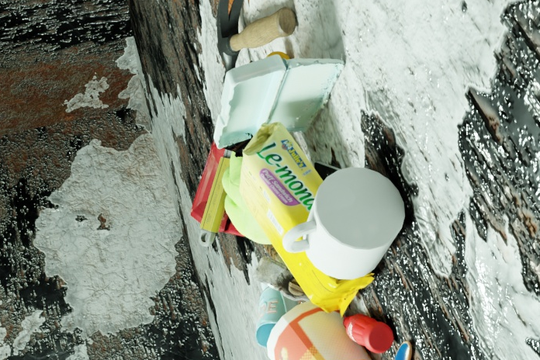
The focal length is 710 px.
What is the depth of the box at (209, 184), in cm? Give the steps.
Edge pixels: (211, 143), (226, 233)
Physical span ≈ 16.4 cm
Span in pixels = √((226 - 211)² + (233 - 143)²) = 91 px
Depth = focal length · physical span / span in pixels = 710 · 16.4 / 91 = 128.0 cm
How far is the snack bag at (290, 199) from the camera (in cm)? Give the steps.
Edge pixels: (248, 141), (352, 301)
Physical span ≈ 24.2 cm
Span in pixels = √((352 - 248)² + (301 - 141)²) = 191 px
Depth = focal length · physical span / span in pixels = 710 · 24.2 / 191 = 90.0 cm
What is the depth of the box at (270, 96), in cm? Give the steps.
Edge pixels: (221, 99), (341, 73)
Physical span ≈ 14.8 cm
Span in pixels = √((341 - 221)² + (99 - 73)²) = 123 px
Depth = focal length · physical span / span in pixels = 710 · 14.8 / 123 = 85.4 cm
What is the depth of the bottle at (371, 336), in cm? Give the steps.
Edge pixels: (343, 320), (392, 344)
Physical span ≈ 6.8 cm
Span in pixels = √((392 - 343)² + (344 - 320)²) = 55 px
Depth = focal length · physical span / span in pixels = 710 · 6.8 / 55 = 87.8 cm
